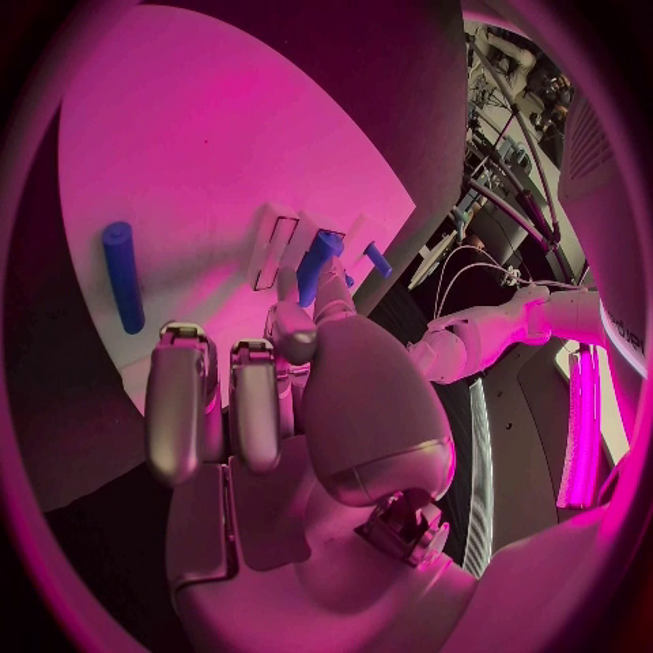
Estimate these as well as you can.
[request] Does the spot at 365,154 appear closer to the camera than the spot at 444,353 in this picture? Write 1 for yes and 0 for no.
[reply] 1
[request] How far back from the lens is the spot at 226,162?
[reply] 2.7 inches or so.
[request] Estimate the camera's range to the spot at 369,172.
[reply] It's about 5.6 inches away.
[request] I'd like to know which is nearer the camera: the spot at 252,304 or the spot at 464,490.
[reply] The spot at 252,304.
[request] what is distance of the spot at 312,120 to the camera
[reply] Around 3.1 inches.
